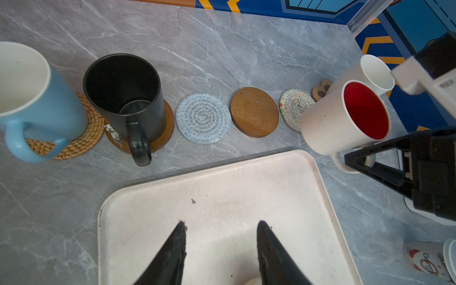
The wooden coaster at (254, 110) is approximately 10.8 cm in width.
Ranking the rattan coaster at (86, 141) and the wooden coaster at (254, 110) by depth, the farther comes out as the wooden coaster.
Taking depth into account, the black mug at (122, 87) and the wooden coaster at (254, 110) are 23.8 cm apart.
